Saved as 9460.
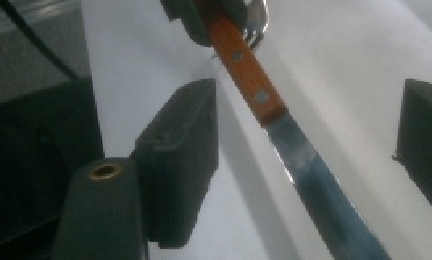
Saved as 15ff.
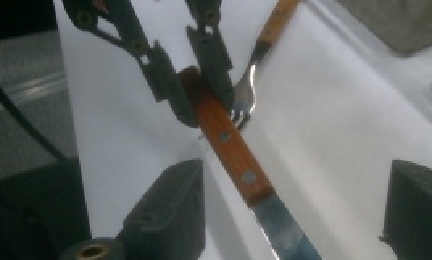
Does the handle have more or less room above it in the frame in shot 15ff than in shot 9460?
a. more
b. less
a.
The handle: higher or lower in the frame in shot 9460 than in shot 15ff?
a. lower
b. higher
b.
